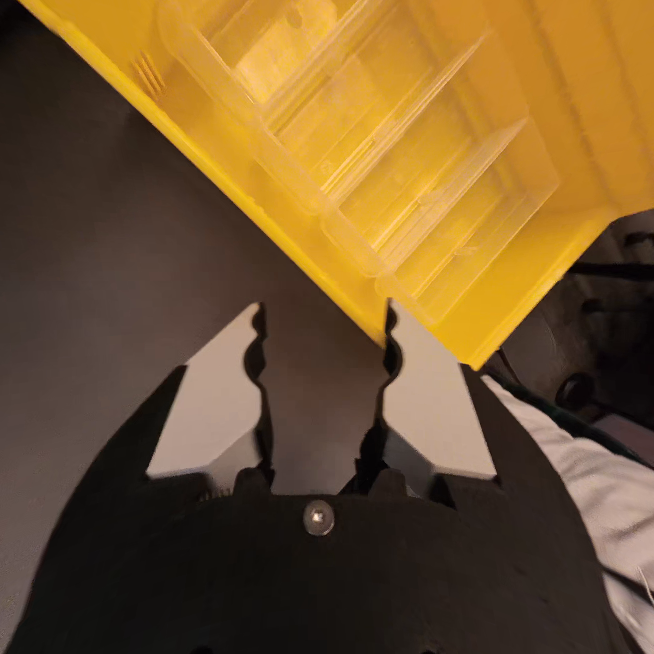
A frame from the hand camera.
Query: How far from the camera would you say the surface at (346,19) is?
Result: The distance from the camera to the surface at (346,19) comes out to 169 mm.
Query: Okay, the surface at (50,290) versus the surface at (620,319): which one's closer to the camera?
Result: Out of the surface at (50,290) and the surface at (620,319), closest to the camera is the surface at (50,290).
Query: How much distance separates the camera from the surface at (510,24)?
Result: The distance from the camera to the surface at (510,24) is 170 mm.
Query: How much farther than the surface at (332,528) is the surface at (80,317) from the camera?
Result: From the camera, the surface at (80,317) is more distant than the surface at (332,528) by 123 mm.
